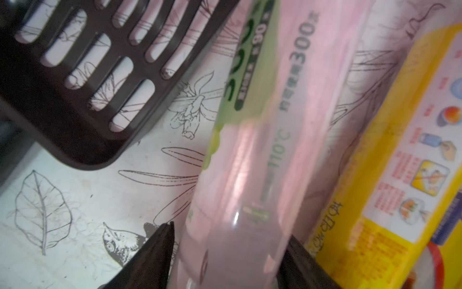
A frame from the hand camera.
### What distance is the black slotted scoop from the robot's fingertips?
Distance from the fingertips to the black slotted scoop: 11.0cm.

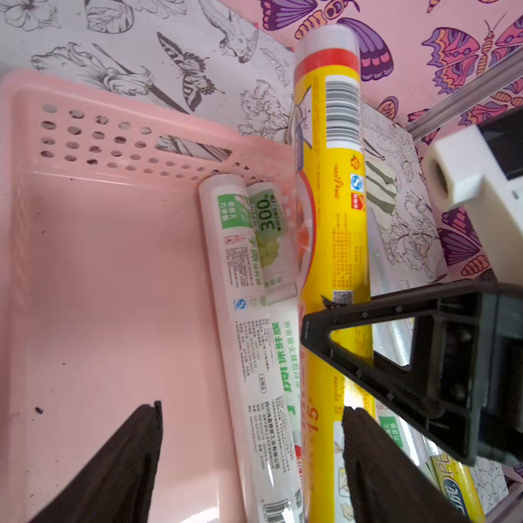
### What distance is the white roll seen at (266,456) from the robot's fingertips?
Distance from the fingertips to the white roll seen at (266,456): 16.6cm.

